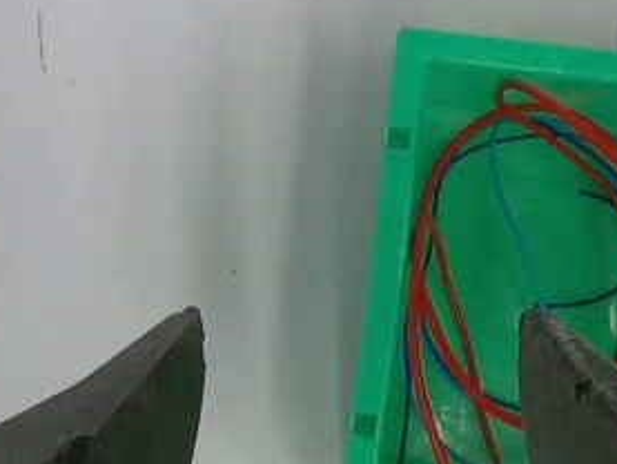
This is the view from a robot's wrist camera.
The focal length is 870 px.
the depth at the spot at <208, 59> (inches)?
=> 14.2 in
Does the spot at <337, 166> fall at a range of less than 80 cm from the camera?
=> Yes
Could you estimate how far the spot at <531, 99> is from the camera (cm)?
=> 30.0 cm
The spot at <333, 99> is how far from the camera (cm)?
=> 35.4 cm
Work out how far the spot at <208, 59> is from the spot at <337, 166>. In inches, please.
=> 2.7 in
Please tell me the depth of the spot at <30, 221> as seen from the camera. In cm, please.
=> 36.6 cm
